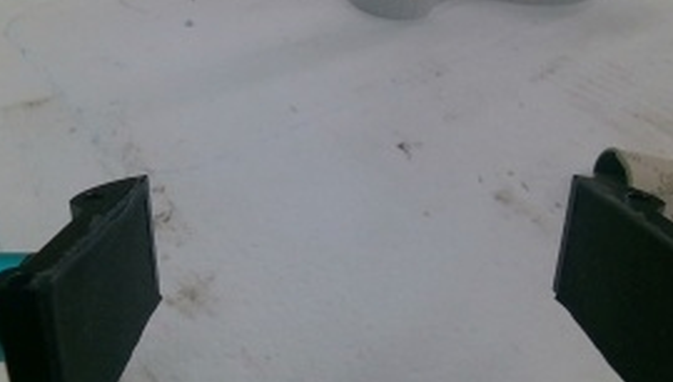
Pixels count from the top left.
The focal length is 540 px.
is the point at (33, 131) further away than 60 cm from cam
Yes or no?
Answer: No
is the point at (262, 308) further away than 10 cm from cam
Yes or no?
Answer: Yes
is the point at (73, 133) further away than 9.9 cm from cam
Yes or no?
Answer: Yes
